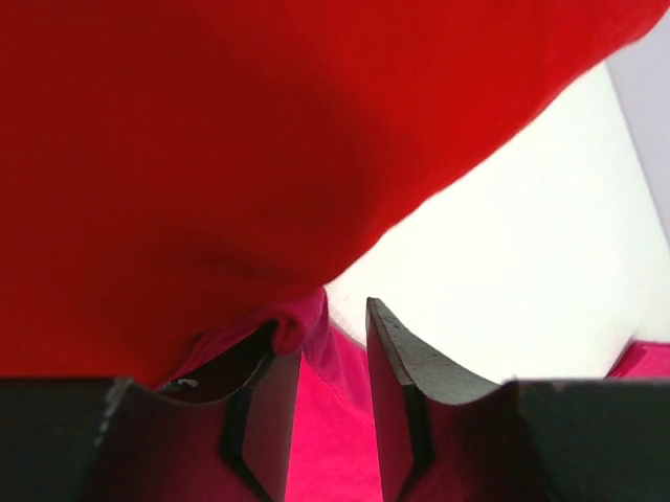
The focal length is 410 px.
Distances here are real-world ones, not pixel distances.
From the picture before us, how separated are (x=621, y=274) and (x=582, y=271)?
55 mm

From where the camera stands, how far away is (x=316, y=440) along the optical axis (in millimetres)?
199

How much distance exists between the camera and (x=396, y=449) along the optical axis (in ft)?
0.238

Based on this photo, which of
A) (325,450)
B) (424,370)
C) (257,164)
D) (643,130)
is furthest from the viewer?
(643,130)

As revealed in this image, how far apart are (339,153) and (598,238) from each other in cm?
22.5

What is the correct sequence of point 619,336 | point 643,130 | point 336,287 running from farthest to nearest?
point 619,336, point 643,130, point 336,287

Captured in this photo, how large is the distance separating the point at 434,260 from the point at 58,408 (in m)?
0.176

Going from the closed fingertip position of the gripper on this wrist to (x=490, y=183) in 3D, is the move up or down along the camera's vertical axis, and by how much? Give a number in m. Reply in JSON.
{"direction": "up", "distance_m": 0.052}

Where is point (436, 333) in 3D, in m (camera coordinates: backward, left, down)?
(-0.216, -0.052, 0.040)

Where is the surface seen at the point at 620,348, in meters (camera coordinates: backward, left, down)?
(-0.348, -0.242, 0.078)

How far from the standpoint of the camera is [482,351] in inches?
9.59

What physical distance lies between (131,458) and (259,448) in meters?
0.038

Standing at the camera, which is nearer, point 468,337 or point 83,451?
point 83,451

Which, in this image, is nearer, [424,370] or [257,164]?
[424,370]

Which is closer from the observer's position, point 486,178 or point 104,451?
point 104,451

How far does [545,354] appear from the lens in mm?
285

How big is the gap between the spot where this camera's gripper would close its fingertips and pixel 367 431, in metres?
0.101

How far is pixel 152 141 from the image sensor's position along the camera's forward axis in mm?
98

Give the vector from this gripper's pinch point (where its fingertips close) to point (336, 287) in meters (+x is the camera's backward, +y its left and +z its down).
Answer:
(-0.022, -0.001, -0.005)

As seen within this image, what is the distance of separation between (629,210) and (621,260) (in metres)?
0.040

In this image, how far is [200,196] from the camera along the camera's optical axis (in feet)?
0.344

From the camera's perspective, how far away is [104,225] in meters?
0.104

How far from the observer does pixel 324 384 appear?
0.614ft

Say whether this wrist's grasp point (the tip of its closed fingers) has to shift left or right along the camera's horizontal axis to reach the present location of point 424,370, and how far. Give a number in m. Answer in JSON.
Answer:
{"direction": "right", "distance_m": 0.019}

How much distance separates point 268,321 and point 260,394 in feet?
0.150

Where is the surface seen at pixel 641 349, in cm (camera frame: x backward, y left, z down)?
(-36.3, -27.1, 8.2)

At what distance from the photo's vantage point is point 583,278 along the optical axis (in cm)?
27.0
